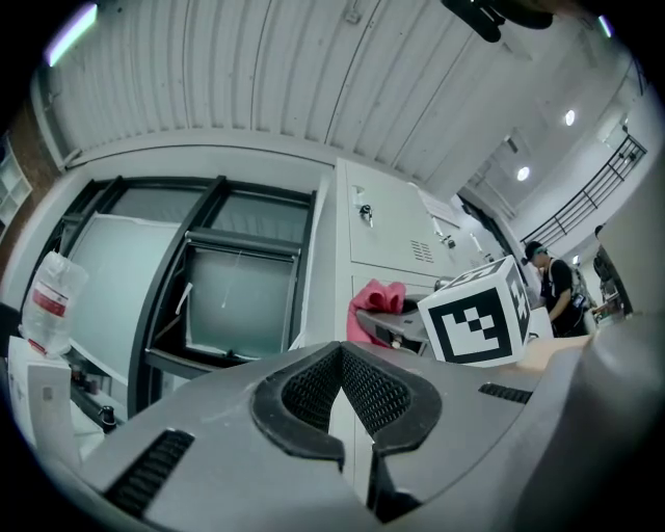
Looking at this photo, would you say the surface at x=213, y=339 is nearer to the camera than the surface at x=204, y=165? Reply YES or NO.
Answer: YES.
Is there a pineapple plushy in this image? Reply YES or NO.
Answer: NO.
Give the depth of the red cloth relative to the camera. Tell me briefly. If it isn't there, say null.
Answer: In this image, the depth of the red cloth is roughly 19.4 centimetres.
